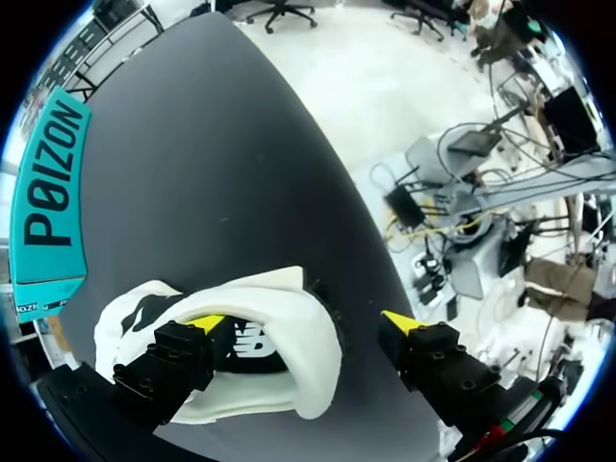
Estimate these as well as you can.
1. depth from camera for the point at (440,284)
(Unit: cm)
About 79.1 centimetres
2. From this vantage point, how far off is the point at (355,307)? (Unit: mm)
About 179 millimetres
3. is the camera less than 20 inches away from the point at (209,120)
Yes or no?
Yes
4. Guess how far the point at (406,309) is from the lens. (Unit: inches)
About 7.1 inches
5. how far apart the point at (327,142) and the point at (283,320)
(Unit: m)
About 0.171 metres
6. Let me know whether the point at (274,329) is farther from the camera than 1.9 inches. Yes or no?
Yes
